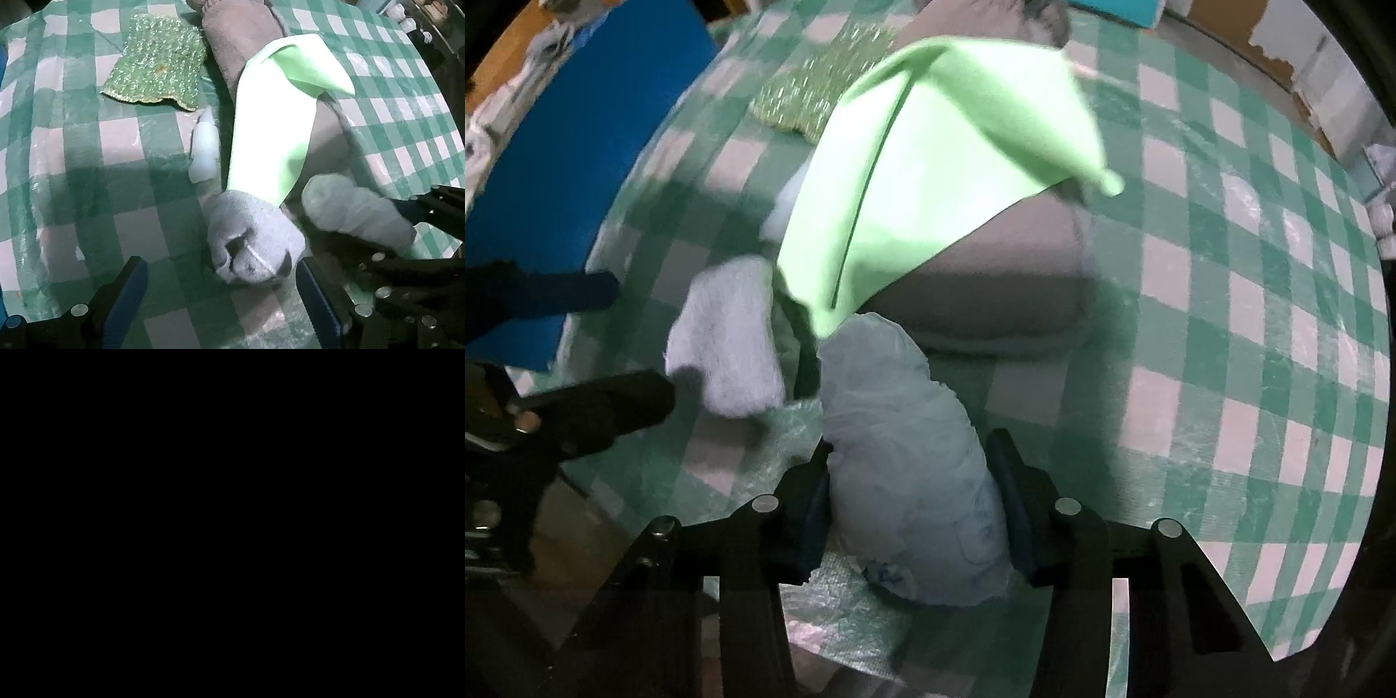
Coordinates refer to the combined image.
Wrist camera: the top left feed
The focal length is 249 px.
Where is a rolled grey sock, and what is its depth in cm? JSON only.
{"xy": [252, 237], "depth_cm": 12.8}
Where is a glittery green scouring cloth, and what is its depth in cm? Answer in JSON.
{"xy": [156, 62], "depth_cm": 17.5}
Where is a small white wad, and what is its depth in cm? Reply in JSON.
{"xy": [205, 146], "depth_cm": 17.2}
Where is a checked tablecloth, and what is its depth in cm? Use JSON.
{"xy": [92, 163], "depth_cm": 15.3}
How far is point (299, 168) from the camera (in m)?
0.174
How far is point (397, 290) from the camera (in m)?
0.094
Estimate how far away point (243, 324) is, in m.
0.150
